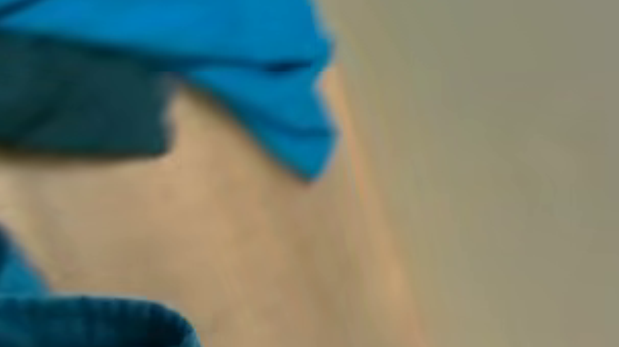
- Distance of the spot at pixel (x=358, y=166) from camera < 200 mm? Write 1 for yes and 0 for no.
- 0
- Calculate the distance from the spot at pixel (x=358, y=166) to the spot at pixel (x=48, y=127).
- about 235 mm
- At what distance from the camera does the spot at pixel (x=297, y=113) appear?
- about 362 mm
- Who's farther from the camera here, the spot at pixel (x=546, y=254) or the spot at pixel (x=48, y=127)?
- the spot at pixel (x=546, y=254)
